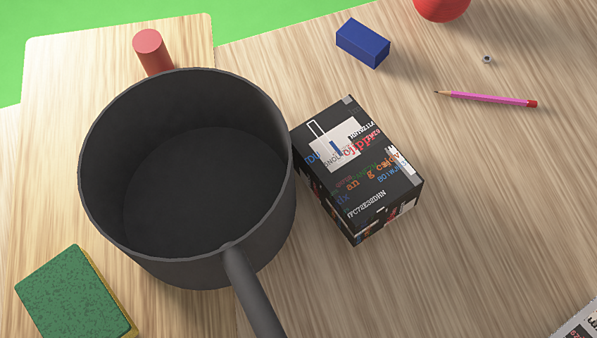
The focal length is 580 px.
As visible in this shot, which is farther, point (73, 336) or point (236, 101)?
point (236, 101)

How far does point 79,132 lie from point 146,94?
14.6 centimetres

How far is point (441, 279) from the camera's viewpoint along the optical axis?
0.595 meters

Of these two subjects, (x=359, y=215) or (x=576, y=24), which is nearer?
(x=359, y=215)

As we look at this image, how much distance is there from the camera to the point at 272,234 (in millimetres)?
558

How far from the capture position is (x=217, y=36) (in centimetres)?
183.8

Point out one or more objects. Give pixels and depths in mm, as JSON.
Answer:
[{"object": "cylinder", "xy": [152, 51], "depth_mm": 665}, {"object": "pencil", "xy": [489, 98], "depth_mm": 673}]

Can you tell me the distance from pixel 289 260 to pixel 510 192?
0.817ft

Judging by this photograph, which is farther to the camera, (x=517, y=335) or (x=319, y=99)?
(x=319, y=99)

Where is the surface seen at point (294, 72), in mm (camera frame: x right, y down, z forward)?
(-5, -117, 713)

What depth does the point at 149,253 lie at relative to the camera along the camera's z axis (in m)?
0.619

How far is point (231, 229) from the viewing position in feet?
2.052

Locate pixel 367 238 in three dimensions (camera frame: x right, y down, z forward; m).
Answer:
(0.073, 0.073, 0.618)

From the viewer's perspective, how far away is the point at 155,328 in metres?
0.589

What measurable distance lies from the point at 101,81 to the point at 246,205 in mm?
254

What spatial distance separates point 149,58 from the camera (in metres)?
0.674

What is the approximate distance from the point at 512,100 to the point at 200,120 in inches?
14.07

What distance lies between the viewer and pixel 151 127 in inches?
25.25
